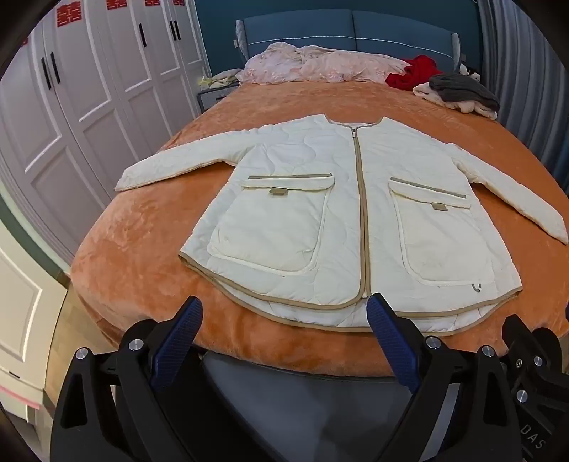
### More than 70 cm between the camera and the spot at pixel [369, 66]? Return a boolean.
True

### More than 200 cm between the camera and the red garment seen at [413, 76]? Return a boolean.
False

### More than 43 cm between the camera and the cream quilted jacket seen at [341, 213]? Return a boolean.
False

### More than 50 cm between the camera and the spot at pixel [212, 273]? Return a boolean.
False

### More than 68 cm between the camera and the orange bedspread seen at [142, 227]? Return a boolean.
False

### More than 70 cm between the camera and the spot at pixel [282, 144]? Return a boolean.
False

